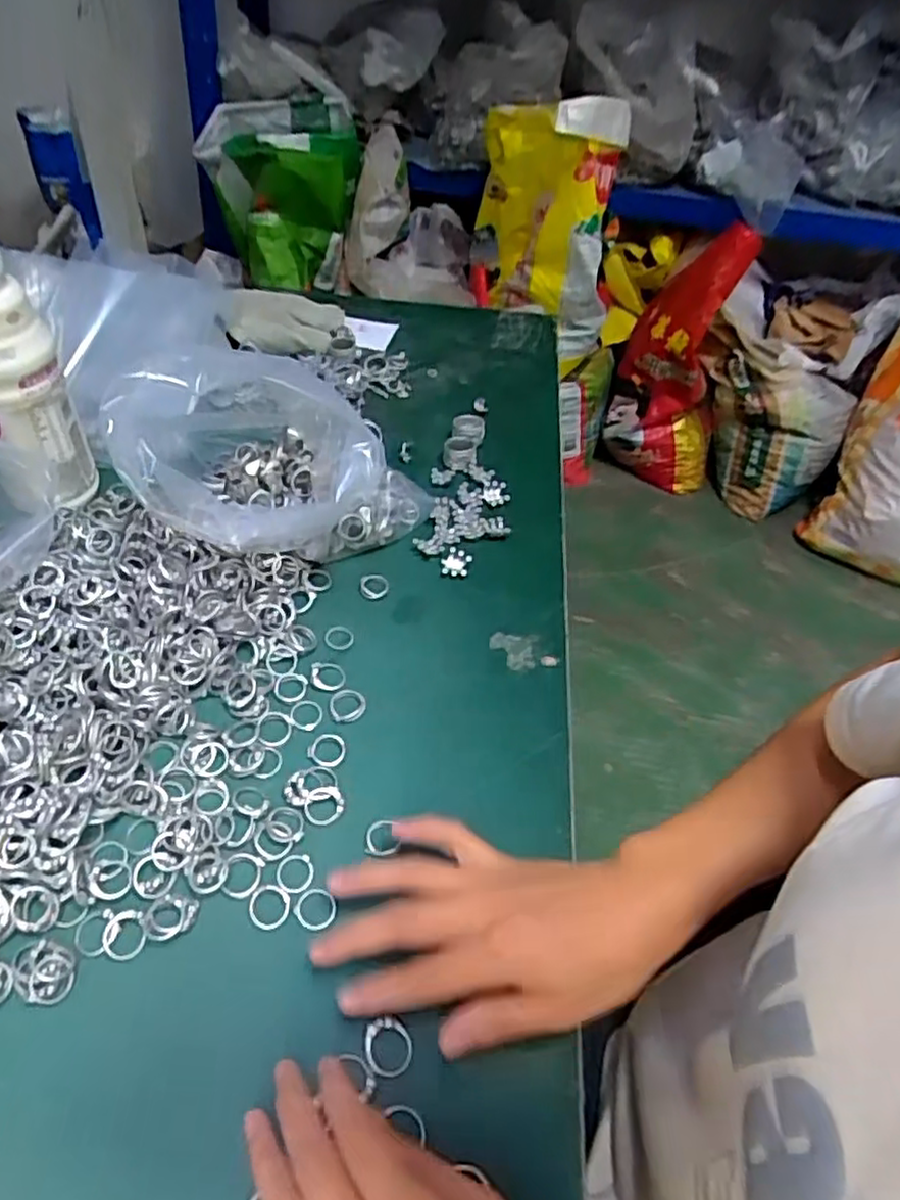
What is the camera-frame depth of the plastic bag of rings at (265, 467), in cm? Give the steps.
Edge pixels: (107, 458), (431, 500)
Real size parallel to the image plane ≈ 22.7 cm
Size in the image = √((431 − 107)² + (500 − 458)²) = 327 px
Focal length ≈ 710 px
Distance = focal length × real size / size in the image = 710 × 22.7 / 327 = 49.3 cm
